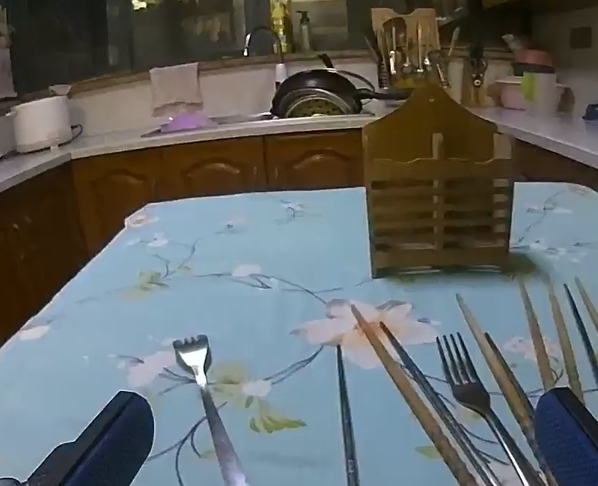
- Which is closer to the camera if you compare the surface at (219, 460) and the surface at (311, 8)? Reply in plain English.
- In the depth comparison of the surface at (219, 460) and the surface at (311, 8), the closer one is the surface at (219, 460).
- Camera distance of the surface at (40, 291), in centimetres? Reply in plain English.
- The picture puts the surface at (40, 291) at a depth of 128 centimeters.
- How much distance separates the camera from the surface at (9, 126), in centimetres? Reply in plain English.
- The surface at (9, 126) has a depth from the camera of 172 centimeters.
